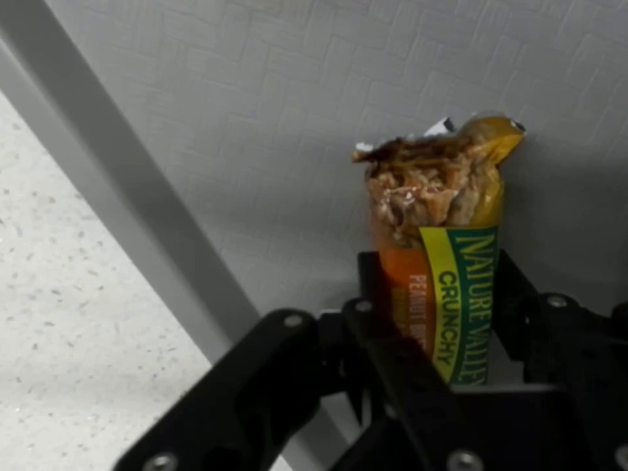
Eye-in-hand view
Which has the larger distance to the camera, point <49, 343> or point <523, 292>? point <49, 343>
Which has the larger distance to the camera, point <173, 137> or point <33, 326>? point <33, 326>
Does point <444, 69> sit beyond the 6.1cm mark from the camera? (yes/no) Yes.
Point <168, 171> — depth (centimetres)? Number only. 17
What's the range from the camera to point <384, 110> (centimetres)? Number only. 15
